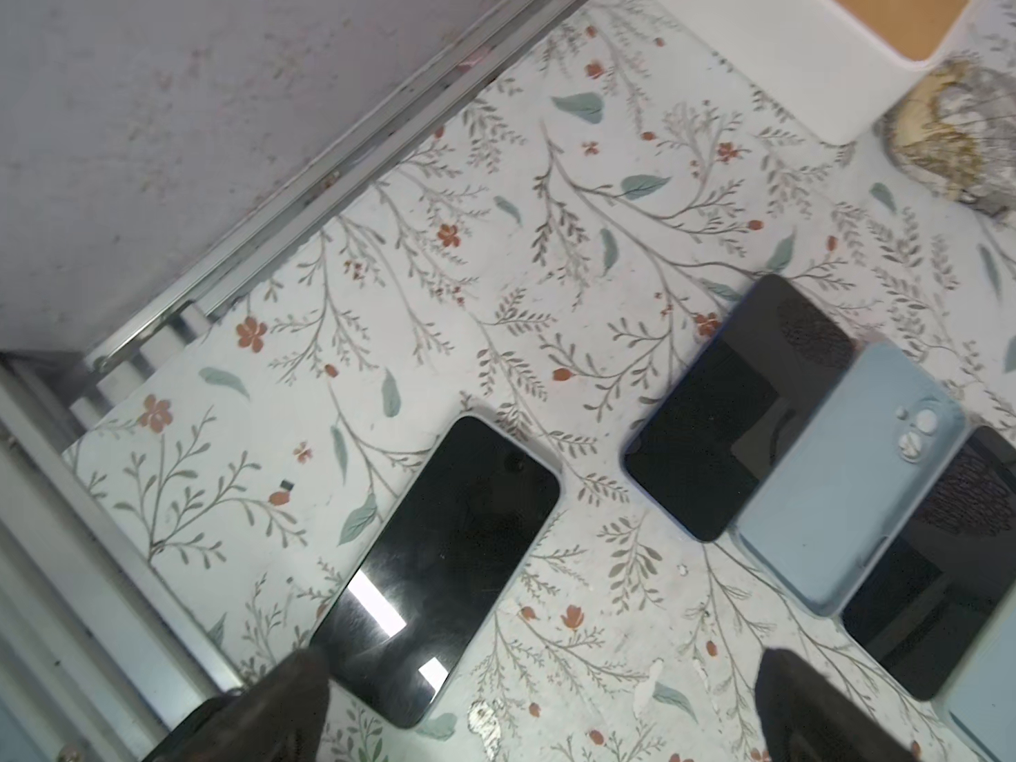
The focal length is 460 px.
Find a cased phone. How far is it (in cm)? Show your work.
Pixel: (841, 493)
Opposite edges: (779, 576), (928, 376)
Size in pixels = √((928 - 779)² + (576 - 376)²) = 249 px
True size ≈ 14.5 cm
Depth = focal length · true size / size in pixels = 460 · 14.5 / 249 = 26.8 cm
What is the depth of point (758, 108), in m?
0.298
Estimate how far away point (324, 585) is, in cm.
24.9
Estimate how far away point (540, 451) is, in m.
0.265
